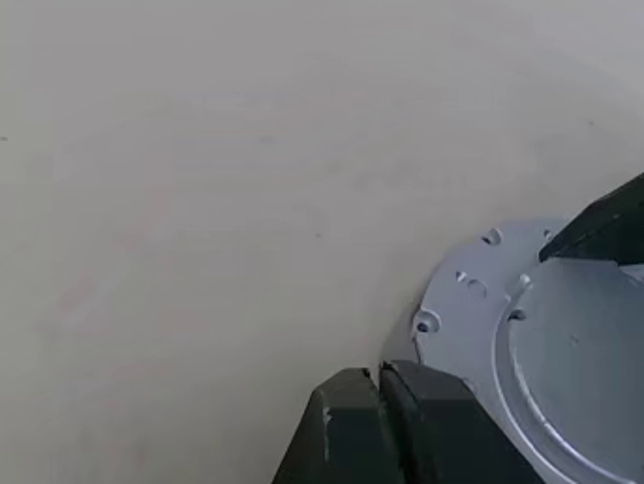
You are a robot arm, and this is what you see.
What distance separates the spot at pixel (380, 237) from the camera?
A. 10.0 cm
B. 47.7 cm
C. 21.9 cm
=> C. 21.9 cm
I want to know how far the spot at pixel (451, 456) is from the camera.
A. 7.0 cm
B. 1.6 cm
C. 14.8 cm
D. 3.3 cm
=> A. 7.0 cm
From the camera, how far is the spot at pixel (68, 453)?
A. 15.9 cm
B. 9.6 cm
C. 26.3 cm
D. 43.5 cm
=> A. 15.9 cm
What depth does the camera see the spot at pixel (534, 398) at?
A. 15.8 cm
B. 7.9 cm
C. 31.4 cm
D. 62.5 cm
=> A. 15.8 cm
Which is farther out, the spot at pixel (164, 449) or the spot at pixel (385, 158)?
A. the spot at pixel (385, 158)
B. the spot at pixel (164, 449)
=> A. the spot at pixel (385, 158)
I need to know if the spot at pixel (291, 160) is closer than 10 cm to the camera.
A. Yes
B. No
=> B. No
